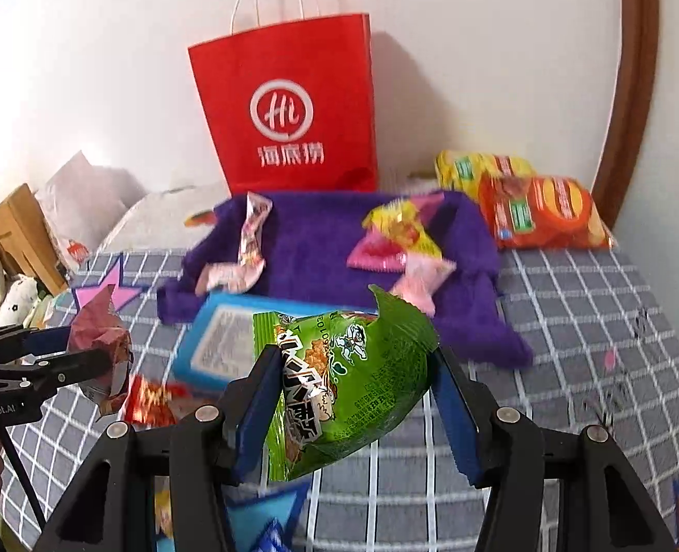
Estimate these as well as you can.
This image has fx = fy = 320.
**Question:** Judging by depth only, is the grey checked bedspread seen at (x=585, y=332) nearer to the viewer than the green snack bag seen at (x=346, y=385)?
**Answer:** No

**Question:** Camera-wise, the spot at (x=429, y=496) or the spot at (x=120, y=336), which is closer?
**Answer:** spot at (x=120, y=336)

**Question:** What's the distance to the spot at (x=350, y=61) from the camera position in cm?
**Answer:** 31.0

